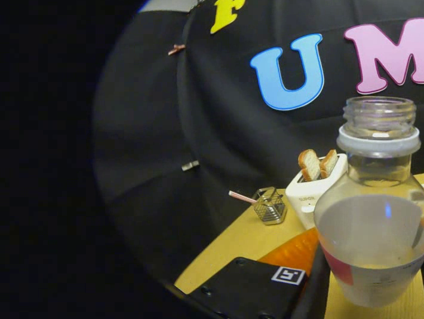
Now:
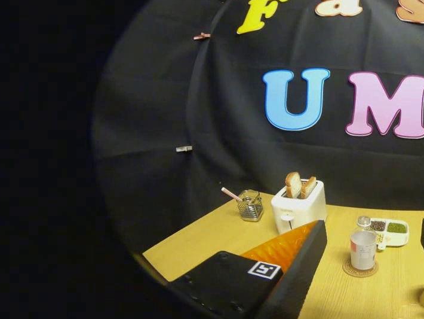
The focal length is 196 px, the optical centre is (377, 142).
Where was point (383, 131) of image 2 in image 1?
[400, 81]
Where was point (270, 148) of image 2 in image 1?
[278, 136]
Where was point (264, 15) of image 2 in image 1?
[234, 8]
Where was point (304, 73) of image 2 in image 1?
[294, 45]
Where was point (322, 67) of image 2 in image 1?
[311, 33]
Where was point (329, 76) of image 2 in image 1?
[322, 39]
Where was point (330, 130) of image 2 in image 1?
[339, 95]
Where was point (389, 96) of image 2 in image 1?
[395, 43]
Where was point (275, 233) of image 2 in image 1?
[300, 231]
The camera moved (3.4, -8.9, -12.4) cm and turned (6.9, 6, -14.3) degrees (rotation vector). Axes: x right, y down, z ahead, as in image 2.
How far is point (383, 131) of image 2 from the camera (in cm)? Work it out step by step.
In image 1: (400, 81)
Lens distortion: too large to triangulate
Depth ≈ 80.8 cm
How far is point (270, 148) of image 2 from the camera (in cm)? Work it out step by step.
In image 1: (278, 136)
Lens distortion: too large to triangulate
Depth ≈ 78.5 cm
